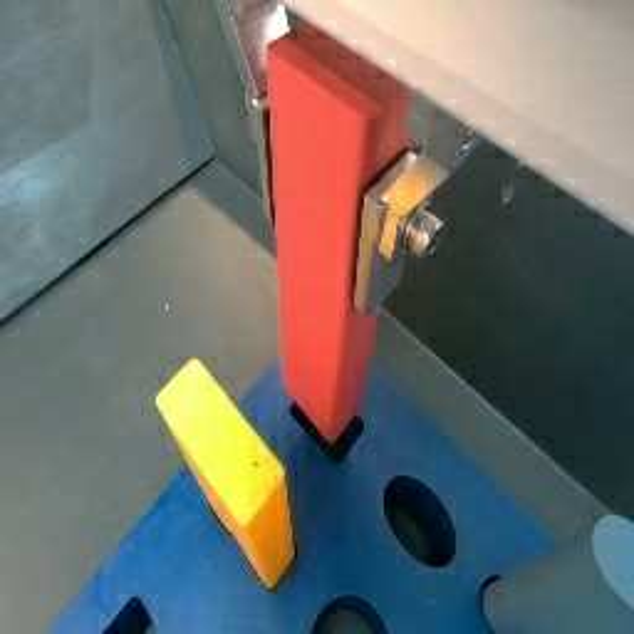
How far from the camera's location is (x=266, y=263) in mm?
376

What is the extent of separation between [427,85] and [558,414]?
269 millimetres

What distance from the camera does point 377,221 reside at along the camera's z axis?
4.37 inches

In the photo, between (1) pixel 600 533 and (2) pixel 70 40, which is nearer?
(1) pixel 600 533

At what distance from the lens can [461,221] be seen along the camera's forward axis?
277 mm

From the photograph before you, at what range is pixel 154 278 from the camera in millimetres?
369

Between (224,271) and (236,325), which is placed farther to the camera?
(224,271)

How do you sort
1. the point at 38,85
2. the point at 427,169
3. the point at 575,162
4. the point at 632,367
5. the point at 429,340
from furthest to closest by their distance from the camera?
the point at 38,85 > the point at 429,340 > the point at 632,367 > the point at 427,169 > the point at 575,162

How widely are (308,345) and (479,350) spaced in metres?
0.176

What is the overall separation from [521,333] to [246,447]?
222 millimetres

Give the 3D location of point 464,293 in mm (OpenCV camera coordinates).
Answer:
(118, -13, 294)

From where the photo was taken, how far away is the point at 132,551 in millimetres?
217

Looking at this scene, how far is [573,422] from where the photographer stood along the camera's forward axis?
269 millimetres

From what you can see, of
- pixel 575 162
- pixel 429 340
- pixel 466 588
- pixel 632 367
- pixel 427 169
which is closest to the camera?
pixel 575 162

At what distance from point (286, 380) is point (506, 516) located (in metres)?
0.141

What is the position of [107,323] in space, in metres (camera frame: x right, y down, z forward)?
(-0.182, 0.004, 0.347)

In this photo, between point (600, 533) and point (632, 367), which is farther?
point (632, 367)

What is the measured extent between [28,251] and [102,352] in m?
0.109

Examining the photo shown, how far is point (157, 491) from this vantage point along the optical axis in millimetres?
281

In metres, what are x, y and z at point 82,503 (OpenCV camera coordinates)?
(-0.164, 0.102, 0.277)

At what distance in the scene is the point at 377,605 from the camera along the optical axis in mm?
204

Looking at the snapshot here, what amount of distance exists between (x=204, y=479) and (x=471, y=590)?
154 mm

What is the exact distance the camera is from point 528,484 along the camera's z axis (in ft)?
0.918
